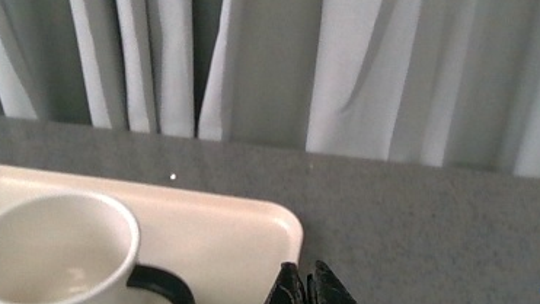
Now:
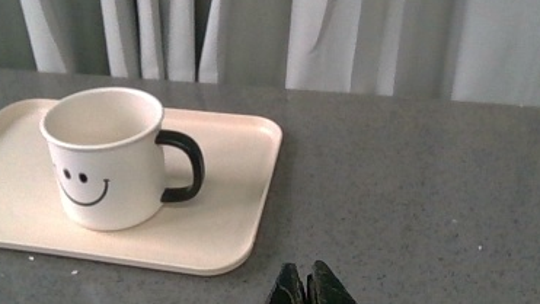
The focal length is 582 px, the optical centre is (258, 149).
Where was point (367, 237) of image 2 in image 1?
out of view
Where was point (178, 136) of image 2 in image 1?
[158, 276]
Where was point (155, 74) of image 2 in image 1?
[145, 127]
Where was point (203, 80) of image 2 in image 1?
[203, 136]
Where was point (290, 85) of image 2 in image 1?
[312, 147]
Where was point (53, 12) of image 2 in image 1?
[18, 48]
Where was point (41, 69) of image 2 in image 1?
[8, 113]
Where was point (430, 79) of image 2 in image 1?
[489, 145]
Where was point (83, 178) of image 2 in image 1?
out of view
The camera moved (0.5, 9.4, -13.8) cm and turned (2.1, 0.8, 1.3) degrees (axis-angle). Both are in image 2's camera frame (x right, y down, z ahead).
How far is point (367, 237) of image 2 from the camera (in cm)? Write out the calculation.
Match in image 1: out of view, so can't triangulate
Estimated depth ≈ 46.8 cm
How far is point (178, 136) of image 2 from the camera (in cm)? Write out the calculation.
Match in image 1: (158, 276)
Lens distortion: small
Without the rotation = (158, 276) rotated by (-2.1, -0.8, -1.3) degrees = (152, 301)
Shift in y = 301 − 136 = 165 px
Pixels from centre = 301 − 149 = 152 px
Depth = (focal length × move down − pixels from centre × move ahead) ÷ shift = (582 × 9.4 − 152 × (-13.8)) ÷ 165 = (5470.8 − (-2097.6)) ÷ 165 = 7568.4 ÷ 165 = 45.9 cm
